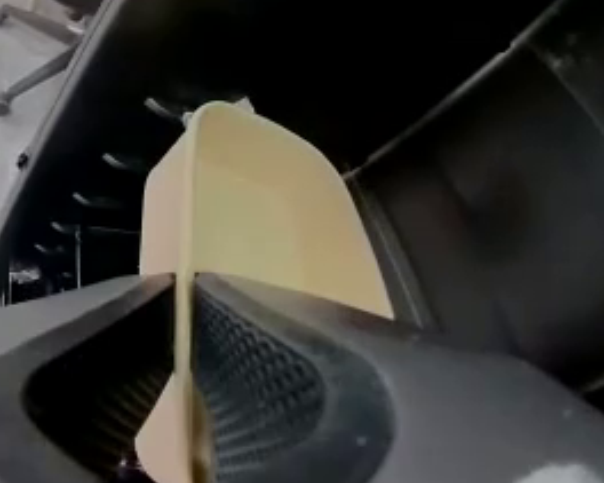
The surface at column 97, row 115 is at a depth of 7.3 inches.
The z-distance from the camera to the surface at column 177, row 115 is 8.0 inches.
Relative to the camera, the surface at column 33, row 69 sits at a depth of 29.1 inches.
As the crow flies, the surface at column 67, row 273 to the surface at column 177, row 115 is 14.2 inches.
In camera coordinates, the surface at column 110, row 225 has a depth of 13.1 inches.
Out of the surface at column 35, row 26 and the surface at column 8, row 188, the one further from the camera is the surface at column 35, row 26.
